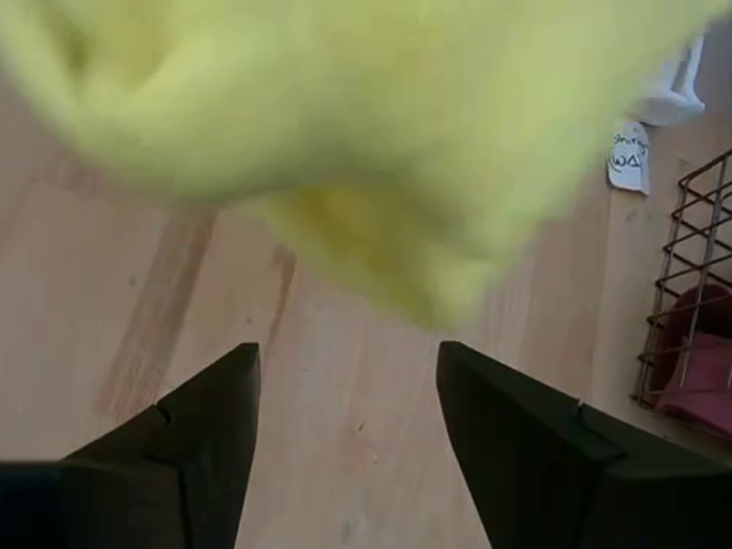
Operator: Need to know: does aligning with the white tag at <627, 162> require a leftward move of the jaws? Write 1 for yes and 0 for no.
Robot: 0
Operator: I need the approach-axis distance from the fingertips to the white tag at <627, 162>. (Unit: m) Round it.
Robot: Estimated 0.23 metres.
